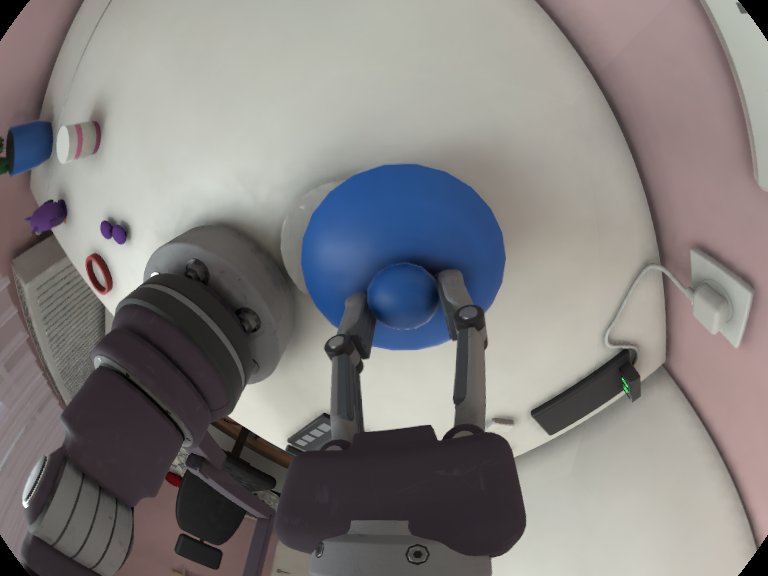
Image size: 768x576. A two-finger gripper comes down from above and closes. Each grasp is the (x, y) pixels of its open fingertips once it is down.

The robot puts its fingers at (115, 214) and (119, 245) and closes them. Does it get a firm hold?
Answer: Yes

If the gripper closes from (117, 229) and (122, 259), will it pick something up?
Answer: No

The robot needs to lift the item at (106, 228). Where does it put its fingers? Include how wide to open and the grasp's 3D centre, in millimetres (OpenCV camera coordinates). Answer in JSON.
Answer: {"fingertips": [[114, 209], [122, 251]], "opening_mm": 56, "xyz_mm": [-329, -70, 221]}

